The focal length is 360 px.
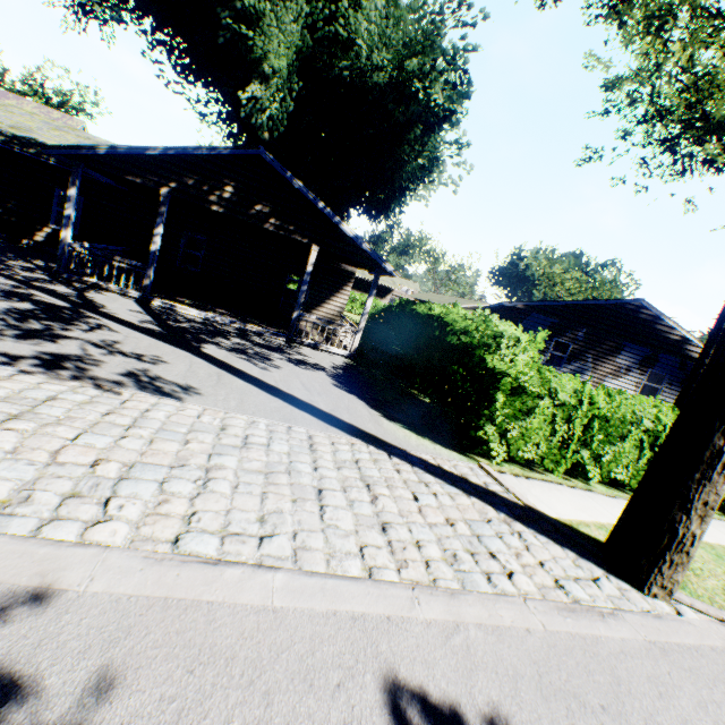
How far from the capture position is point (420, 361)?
13289mm

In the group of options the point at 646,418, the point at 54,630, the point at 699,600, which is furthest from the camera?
the point at 646,418

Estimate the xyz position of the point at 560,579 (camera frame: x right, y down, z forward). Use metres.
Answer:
(2.42, 2.66, 4.44)

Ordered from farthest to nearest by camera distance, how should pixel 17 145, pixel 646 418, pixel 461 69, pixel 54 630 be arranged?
pixel 461 69 → pixel 17 145 → pixel 646 418 → pixel 54 630

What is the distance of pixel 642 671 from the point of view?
11.4 ft

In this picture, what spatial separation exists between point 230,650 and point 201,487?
5.79 ft

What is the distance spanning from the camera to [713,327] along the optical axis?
15.9m

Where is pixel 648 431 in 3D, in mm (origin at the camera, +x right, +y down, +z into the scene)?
(6602, 1582, 8367)

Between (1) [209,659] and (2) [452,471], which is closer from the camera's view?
(1) [209,659]

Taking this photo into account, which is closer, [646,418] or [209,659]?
[209,659]

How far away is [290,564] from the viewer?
10.9ft

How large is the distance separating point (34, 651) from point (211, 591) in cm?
103

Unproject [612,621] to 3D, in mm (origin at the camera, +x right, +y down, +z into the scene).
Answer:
(2770, 2870, 4020)

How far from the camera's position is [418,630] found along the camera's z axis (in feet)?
10.2

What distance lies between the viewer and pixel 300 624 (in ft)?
9.22

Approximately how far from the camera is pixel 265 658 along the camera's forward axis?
8.18ft

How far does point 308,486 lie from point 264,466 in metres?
0.65

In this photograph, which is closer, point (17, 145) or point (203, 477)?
point (203, 477)

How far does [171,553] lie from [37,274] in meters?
12.4

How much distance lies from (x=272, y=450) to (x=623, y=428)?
7410mm

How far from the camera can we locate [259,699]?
225cm

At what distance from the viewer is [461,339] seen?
8.23 metres

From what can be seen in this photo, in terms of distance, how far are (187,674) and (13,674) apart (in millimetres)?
901
